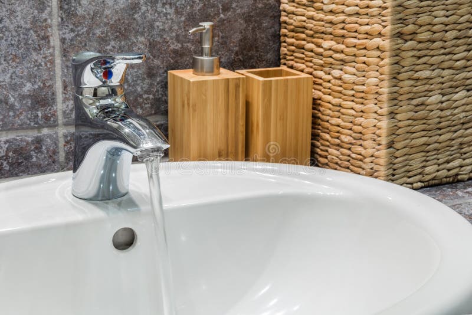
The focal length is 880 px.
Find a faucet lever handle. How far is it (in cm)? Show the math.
Location: (102, 68)
Opposite edges: (72, 74), (145, 59)
Span in pixels = sqrt((145 - 72)**2 + (74 - 59)**2) = 75 px
Real span ~ 7.1 cm
Depth = focal length * real span / span in pixels = 880 * 7.1 / 75 = 83.3 cm
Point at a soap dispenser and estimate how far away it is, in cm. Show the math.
Location: (206, 108)
Opposite edges: (204, 22), (207, 160)
Span in pixels = sqrt((207 - 204)**2 + (160 - 22)**2) = 138 px
Real span ~ 15.5 cm
Depth = focal length * real span / span in pixels = 880 * 15.5 / 138 = 98.8 cm
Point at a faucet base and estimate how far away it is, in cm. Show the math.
Location: (102, 173)
Opposite edges: (80, 198), (125, 147)
Span in pixels = sqrt((125 - 80)**2 + (198 - 147)**2) = 68 px
Real span ~ 6.7 cm
Depth = focal length * real span / span in pixels = 880 * 6.7 / 68 = 86.7 cm
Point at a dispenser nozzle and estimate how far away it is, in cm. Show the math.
Location: (206, 57)
Opposite edges: (203, 22), (207, 75)
Span in pixels = sqrt((207 - 203)**2 + (75 - 22)**2) = 53 px
Real span ~ 6.0 cm
Depth = focal length * real span / span in pixels = 880 * 6.0 / 53 = 99.6 cm
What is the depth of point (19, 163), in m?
0.983
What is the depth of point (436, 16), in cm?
96.2
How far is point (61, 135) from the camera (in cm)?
99.6
